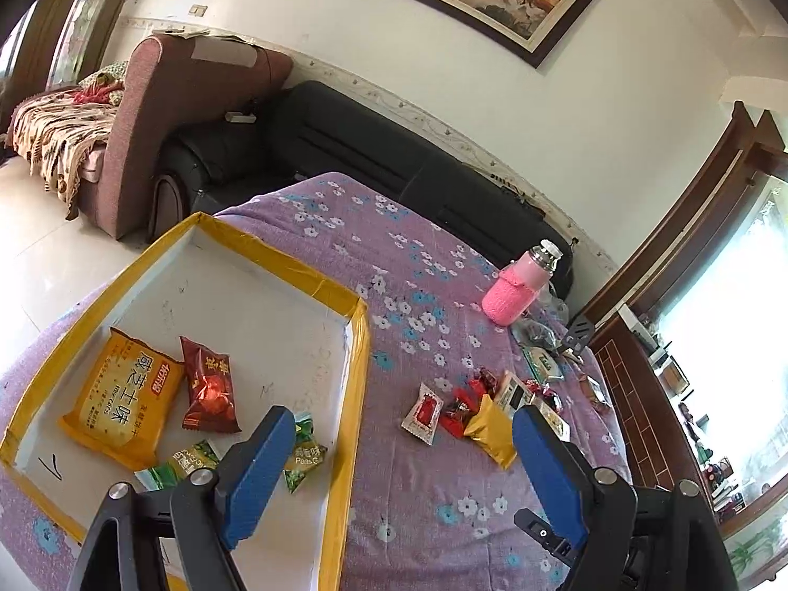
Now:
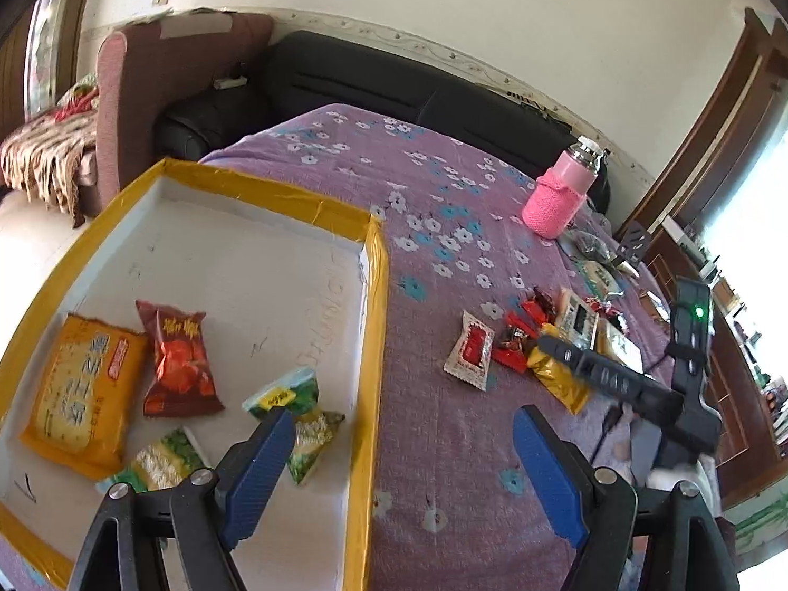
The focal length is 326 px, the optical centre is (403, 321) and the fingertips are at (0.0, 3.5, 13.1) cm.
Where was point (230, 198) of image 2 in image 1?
[249, 260]
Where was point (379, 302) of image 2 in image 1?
[359, 369]
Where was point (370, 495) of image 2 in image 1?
[348, 502]
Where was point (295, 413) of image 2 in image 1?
[300, 441]
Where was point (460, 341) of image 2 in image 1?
[416, 406]
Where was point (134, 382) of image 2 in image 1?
[172, 399]
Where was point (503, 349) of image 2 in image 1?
[448, 417]
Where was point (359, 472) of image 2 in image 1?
[338, 488]
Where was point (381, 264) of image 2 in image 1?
[364, 340]
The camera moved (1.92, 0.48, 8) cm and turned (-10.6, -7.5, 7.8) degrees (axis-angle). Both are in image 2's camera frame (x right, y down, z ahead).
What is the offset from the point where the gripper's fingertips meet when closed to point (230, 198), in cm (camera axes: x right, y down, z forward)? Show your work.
Match in image 1: (249, 260)
Lens distortion: too large to triangulate
Depth ≈ 25.1 cm
Right of the camera ≈ -15.7 cm
Down from the camera ≈ -11.2 cm
Offset = (right, down, depth) − fingertips = (-15.7, -11.2, 25.1) − (0.0, 3.5, 13.1) = (-15.7, -14.7, 12.0) cm
Is that point where the fingertips would close? no
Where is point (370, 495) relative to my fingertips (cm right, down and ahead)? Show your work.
Match in image 1: (348, 502)
Lens distortion: too large to triangulate
Depth ≈ 13.6 cm
Right of the camera ≈ -1.5 cm
Down from the camera ≈ 8.1 cm
Offset = (right, down, depth) − fingertips = (-1.5, 8.1, 13.6) − (0.0, 3.5, 13.1) = (-1.5, 4.6, 0.5) cm
Is that point where the fingertips would close? no
